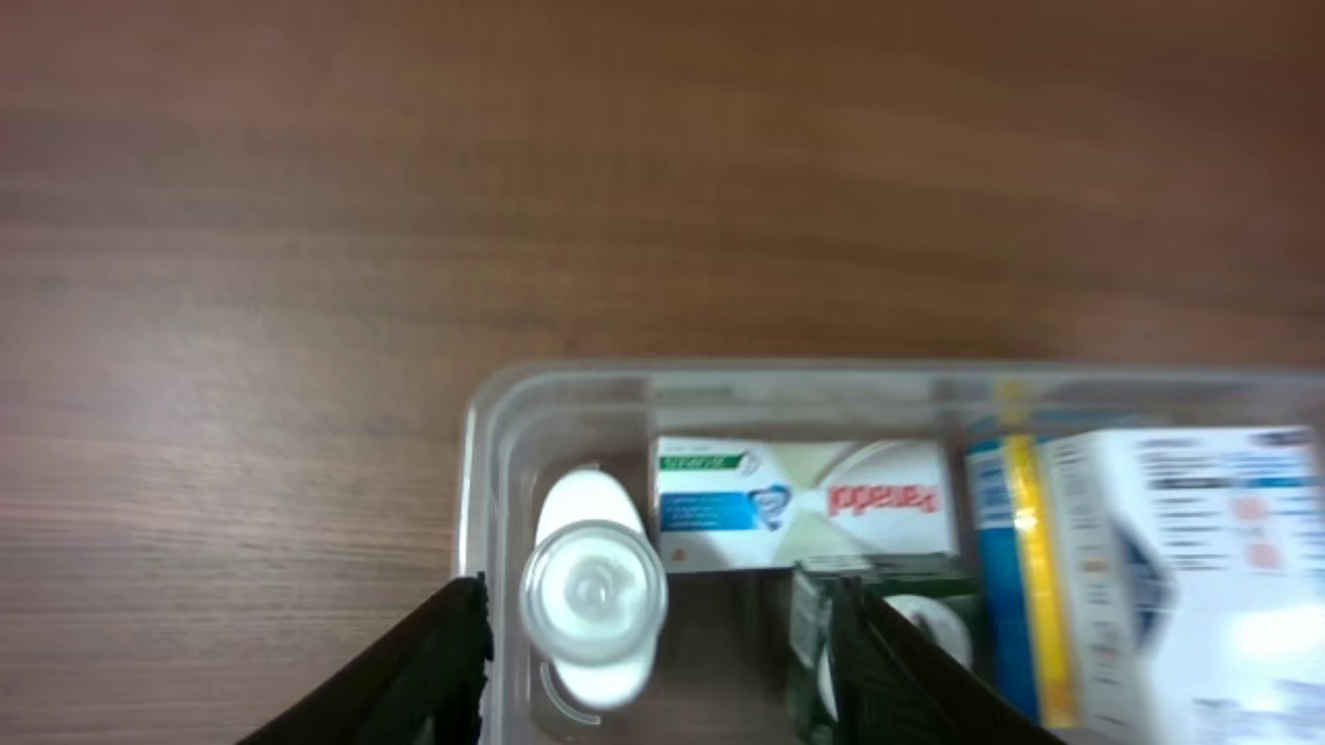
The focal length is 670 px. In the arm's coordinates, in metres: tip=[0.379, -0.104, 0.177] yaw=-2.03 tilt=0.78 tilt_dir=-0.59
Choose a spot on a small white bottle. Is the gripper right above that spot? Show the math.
Small white bottle: pixel (597, 601)
Spot straight below the gripper: (630, 606)
Gap right in the image ≈ -0.006 m
Gap up in the image ≈ 0.001 m
Image right, in the arm's axes = (cos(yaw), sin(yaw)) = (cos(-2.03), sin(-2.03)) = (-0.443, -0.896)
Image up, in the arm's axes = (-sin(yaw), cos(yaw)) = (0.896, -0.443)
Move = gap right * image right + gap up * image up = -0.006 * (-0.443, -0.896) + 0.001 * (0.896, -0.443) = (0.004, 0.005) m
New position = tip + move = (0.379, -0.104) + (0.004, 0.005) = (0.383, -0.099) m
Length of the move = sqrt(0.004^2 + 0.005^2) = 0.006 m
Lined up (within 0.02 m)? 0.006 < 0.02, so yes
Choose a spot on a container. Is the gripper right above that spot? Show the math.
Container: pixel (481, 423)
Spot straight below the gripper: (630, 606)
Gap right in the image ≈ -0.038 m
Gap up in the image ≈ 0.048 m
Image right, in the arm's axes = (cos(yaw), sin(yaw)) = (cos(-2.03), sin(-2.03)) = (-0.443, -0.896)
Image up, in the arm's axes = (-sin(yaw), cos(yaw)) = (0.896, -0.443)
Move = gap right * image right + gap up * image up = -0.038 * (-0.443, -0.896) + 0.048 * (0.896, -0.443) = (0.060, 0.013) m
New position = tip + move = (0.379, -0.104) + (0.060, 0.013) = (0.439, -0.091) m
Length of the move = sqrt(0.060^2 + 0.013^2) = 0.061 m
Lined up (within 0.02 m)? 0.061 >= 0.02, so no
